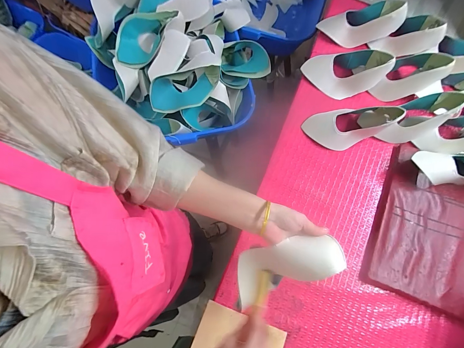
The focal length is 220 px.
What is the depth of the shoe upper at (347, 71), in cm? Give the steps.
Opposite edges: (302, 73), (395, 62)
Physical span ≈ 27.5 cm
Span in pixels = √((395 − 302)² + (73 − 62)²) = 94 px
Distance = focal length × physical span ÷ span in pixels = 220 × 27.5 ÷ 94 = 64.4 cm
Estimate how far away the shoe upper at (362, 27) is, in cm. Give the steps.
Opposite edges: (319, 31), (407, 3)
Physical span ≈ 29.2 cm
Span in pixels = √((407 − 319)² + (31 − 3)²) = 92 px
Distance = focal length × physical span ÷ span in pixels = 220 × 29.2 ÷ 92 = 69.8 cm
